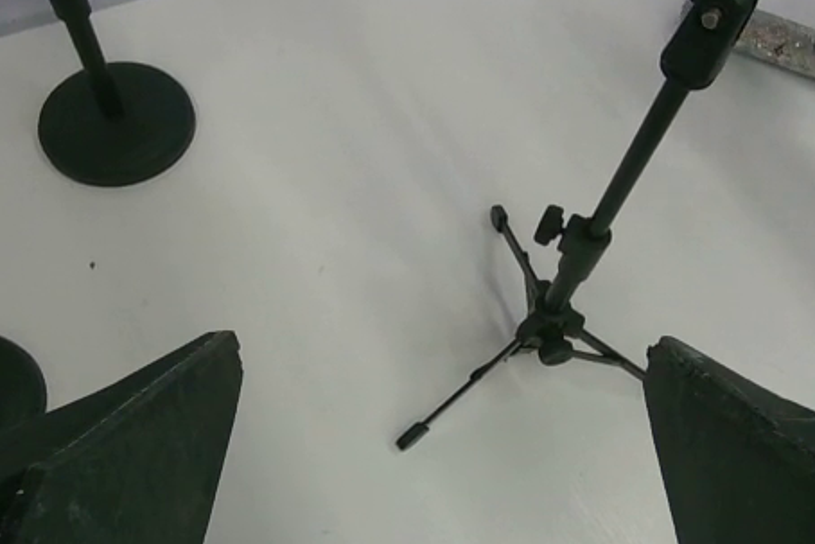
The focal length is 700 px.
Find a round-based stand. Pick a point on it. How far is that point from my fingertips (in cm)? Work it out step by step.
Where the fingertips would meet: pixel (437, 355), depth ≈ 14.9 cm
Round-based stand: pixel (94, 148), depth ≈ 51.6 cm
Ahead = object depth − fingertip depth = 51.6 − 14.9 = 36.7 cm
Right of the fingertips ≈ -25.1 cm
Down from the fingertips ≈ -10.6 cm
Total distance = √(ahead² + right² + down²) = √(36.7² + (-25.1)² + (-10.6)²) = 45.7 cm
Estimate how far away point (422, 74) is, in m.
0.602
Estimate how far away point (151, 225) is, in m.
0.508
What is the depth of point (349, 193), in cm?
53.8
